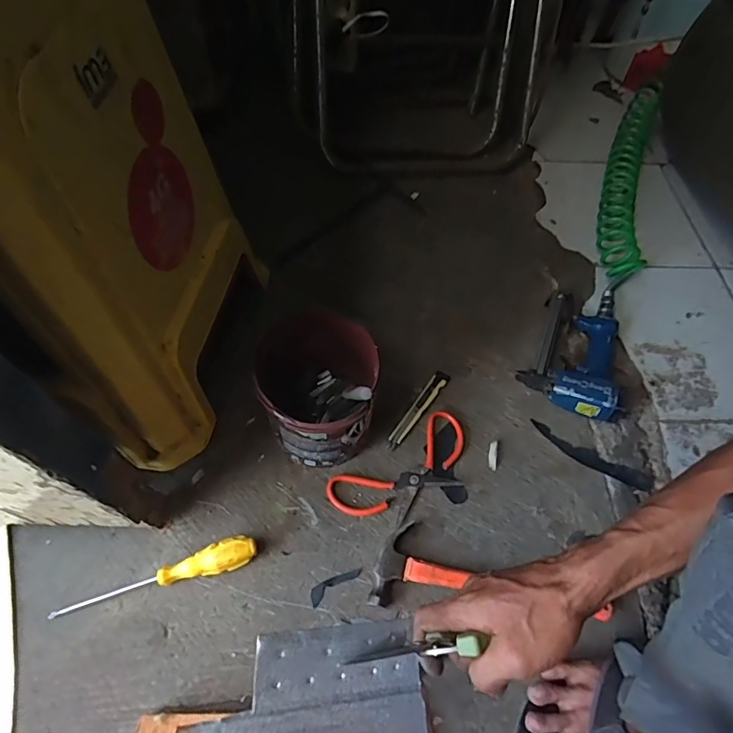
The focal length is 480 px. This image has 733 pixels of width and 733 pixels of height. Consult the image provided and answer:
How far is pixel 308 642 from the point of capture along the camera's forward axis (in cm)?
31.1

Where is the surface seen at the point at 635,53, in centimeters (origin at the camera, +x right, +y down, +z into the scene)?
(63.2, -73.5, 112.1)

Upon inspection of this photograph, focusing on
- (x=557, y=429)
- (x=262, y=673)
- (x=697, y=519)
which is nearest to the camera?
(x=262, y=673)

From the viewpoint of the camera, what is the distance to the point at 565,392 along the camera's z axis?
2.152ft

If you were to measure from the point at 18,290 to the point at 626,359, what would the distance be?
0.765 m

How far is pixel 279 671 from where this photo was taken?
300 millimetres

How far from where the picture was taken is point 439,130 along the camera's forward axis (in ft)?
3.642

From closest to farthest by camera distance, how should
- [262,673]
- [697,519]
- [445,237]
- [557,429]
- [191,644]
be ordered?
1. [262,673]
2. [697,519]
3. [191,644]
4. [557,429]
5. [445,237]

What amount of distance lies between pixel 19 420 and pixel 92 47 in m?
0.286

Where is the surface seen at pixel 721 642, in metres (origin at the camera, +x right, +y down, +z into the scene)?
(0.195, 0.151, 0.261)

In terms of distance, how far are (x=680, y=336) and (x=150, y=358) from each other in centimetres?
76.7

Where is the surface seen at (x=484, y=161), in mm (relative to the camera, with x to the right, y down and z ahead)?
(238, -414, 964)

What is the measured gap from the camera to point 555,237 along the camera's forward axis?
2.848 ft

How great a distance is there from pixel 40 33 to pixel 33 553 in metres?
0.524

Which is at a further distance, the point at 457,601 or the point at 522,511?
the point at 522,511

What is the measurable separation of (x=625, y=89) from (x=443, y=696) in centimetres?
137.7

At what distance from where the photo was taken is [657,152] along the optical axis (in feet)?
3.303

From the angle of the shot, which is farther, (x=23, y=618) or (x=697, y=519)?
(x=23, y=618)

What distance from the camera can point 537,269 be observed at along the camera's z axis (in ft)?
2.793

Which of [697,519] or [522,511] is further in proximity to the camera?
[522,511]

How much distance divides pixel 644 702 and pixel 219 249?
2.056 feet

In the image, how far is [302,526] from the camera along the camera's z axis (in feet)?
1.903

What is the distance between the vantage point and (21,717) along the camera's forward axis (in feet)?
1.551
